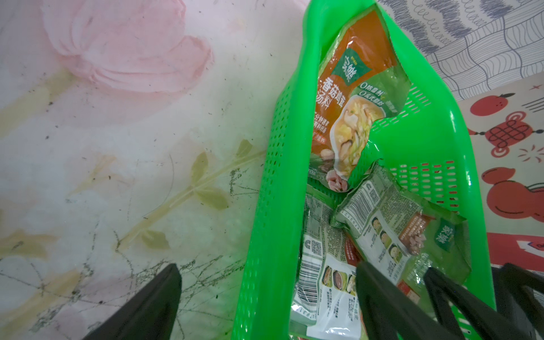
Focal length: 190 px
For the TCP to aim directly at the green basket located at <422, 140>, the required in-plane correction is 8.1 inches right and 0.0 inches up.
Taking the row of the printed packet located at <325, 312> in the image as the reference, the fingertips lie above it.
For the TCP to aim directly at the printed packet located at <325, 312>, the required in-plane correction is 2.0 inches right and 3.8 inches down.
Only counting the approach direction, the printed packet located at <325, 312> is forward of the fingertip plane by 1.3 inches.
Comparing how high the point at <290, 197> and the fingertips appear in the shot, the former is higher.
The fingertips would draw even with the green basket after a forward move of 7.0 inches.
